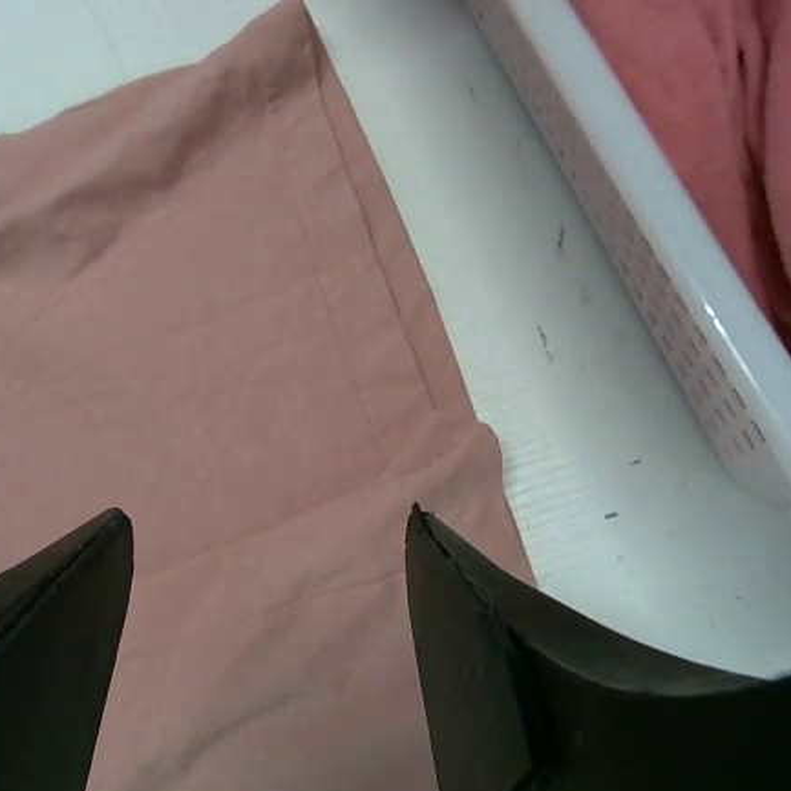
The straight-line distance between the gripper tips and the pink cloth near column 759, row 92 is 16.6 centimetres.
